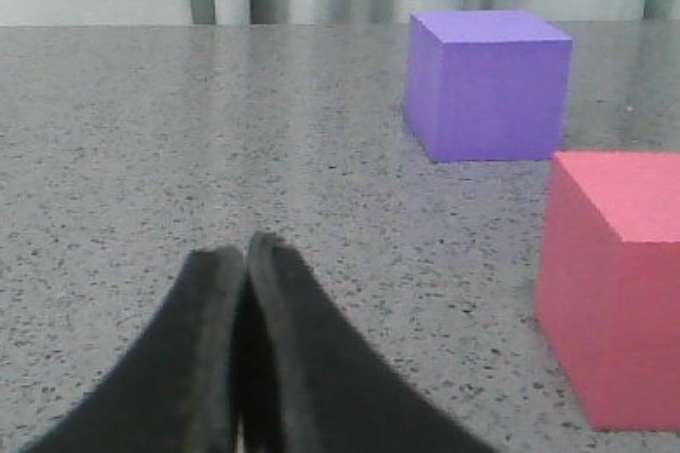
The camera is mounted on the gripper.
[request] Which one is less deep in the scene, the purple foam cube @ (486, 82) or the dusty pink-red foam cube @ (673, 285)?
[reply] the dusty pink-red foam cube
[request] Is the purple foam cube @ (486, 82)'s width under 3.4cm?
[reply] nope
